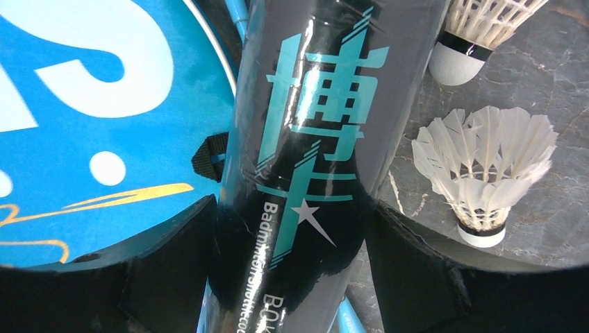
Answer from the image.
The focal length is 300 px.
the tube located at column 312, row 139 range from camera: 9.4 cm
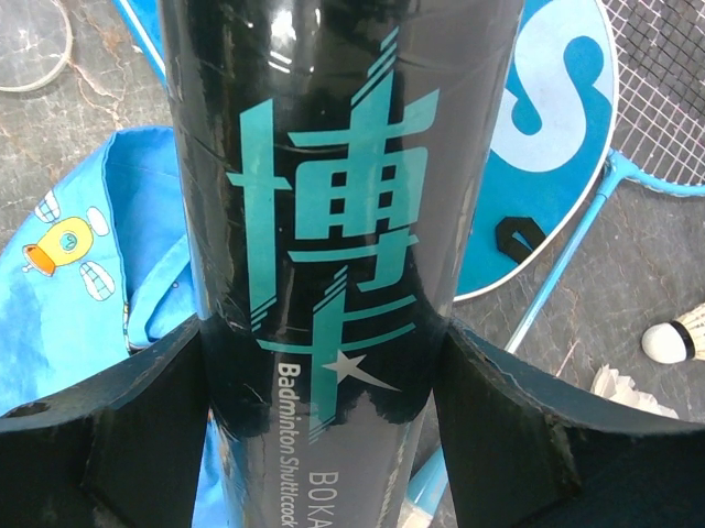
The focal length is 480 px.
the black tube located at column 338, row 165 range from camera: 7.4 cm
